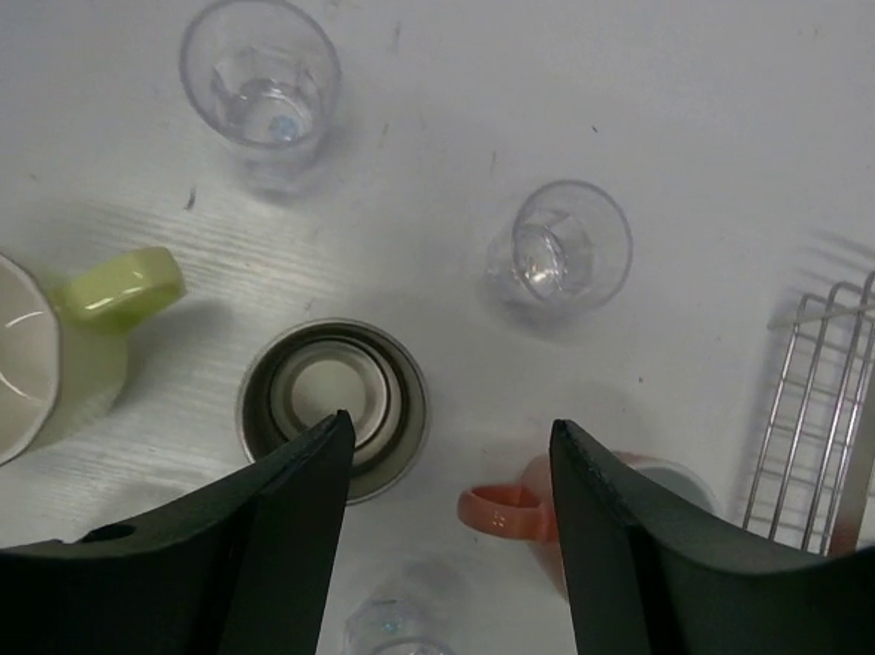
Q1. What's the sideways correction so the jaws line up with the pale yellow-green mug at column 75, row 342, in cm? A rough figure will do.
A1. 13 cm left

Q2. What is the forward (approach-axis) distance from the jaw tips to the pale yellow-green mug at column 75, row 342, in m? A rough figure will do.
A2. 0.05 m

